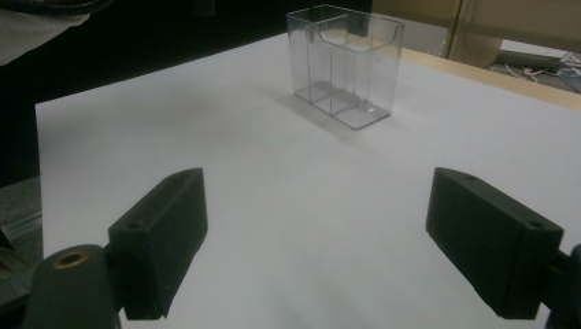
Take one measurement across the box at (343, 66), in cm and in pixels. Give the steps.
True size ≈ 13.0 cm
Edge pixels: (291, 59), (397, 75)
Size in the image = √((397 − 291)² + (75 − 59)²) = 107 px
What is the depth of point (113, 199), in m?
0.278
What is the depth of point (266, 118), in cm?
36.5
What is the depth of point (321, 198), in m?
0.259
